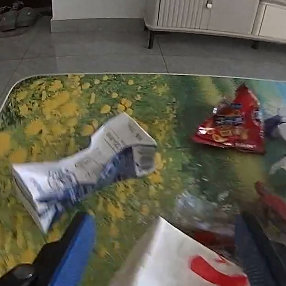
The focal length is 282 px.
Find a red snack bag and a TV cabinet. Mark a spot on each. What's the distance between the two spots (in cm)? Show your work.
Red snack bag: pixel (231, 125), depth ≈ 30.9 cm
TV cabinet: pixel (261, 17), depth ≈ 149.5 cm
Offset in the image plane ≈ 88.0 cm
Depth offset = 149.5 - 30.9 = 118.6 cm
Total distance = sqrt(offset in the image plane^2 + depth offset^2) = sqrt(88.0^2 + 118.6^2) = 147.7 cm
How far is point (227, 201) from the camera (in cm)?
25.3
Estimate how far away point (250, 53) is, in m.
1.69
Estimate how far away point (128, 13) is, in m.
1.65
